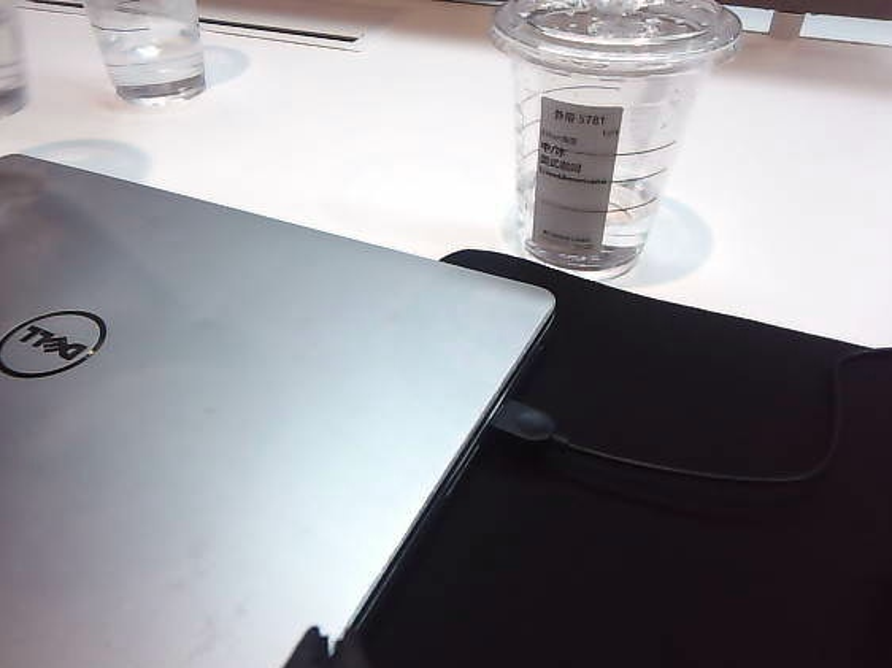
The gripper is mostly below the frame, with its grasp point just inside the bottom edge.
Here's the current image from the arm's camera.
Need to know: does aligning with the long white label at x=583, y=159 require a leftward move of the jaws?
no

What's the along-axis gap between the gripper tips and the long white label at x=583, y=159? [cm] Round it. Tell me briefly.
23 cm more.

